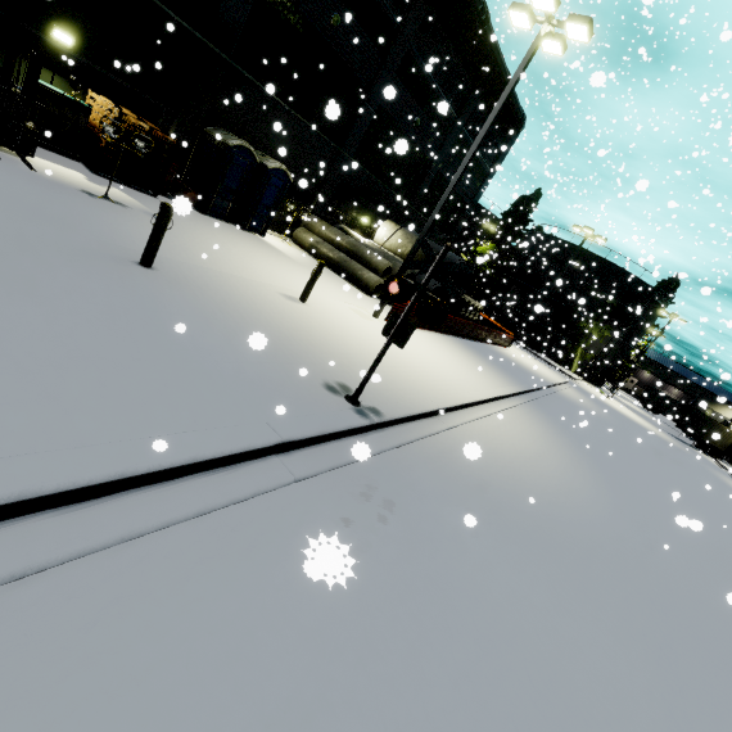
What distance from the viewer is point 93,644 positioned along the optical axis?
2.40 m

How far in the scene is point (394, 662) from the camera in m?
3.37

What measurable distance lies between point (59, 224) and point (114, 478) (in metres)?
6.36

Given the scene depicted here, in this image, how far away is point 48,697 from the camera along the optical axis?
211 cm

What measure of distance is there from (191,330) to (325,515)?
3.31m

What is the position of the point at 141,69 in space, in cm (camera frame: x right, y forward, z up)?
(-717, 1269, 948)

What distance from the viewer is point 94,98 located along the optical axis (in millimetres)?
12366

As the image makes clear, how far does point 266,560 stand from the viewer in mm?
3550

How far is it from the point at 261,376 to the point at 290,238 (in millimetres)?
17366

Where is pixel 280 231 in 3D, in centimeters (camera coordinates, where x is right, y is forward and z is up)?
(-439, 2075, 691)

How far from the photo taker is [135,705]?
227cm

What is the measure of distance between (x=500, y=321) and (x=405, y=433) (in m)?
46.8

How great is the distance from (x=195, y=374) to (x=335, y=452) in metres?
2.04

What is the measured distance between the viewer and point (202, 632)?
278 centimetres

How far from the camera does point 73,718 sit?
211 centimetres

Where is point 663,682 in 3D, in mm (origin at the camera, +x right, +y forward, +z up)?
(3567, 5146, -3793)

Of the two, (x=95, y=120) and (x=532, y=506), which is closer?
(x=532, y=506)

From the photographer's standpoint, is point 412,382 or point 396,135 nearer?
point 412,382

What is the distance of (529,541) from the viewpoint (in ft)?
21.1

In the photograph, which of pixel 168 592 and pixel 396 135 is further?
pixel 396 135

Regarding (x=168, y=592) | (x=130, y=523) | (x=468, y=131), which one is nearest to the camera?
(x=168, y=592)

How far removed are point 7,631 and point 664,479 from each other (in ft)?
72.3

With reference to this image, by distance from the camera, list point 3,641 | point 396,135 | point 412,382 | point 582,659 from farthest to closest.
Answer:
point 396,135 → point 412,382 → point 582,659 → point 3,641
